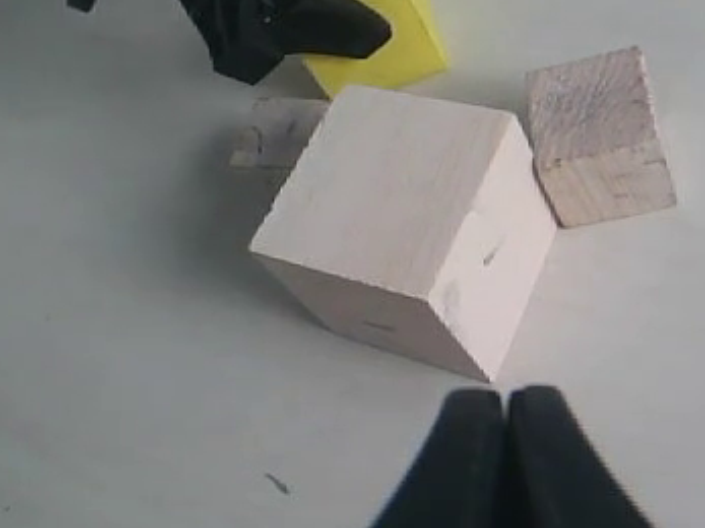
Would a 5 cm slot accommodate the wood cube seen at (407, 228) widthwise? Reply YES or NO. NO
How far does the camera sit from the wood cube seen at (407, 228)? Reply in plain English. I'd estimate 35.9 cm.
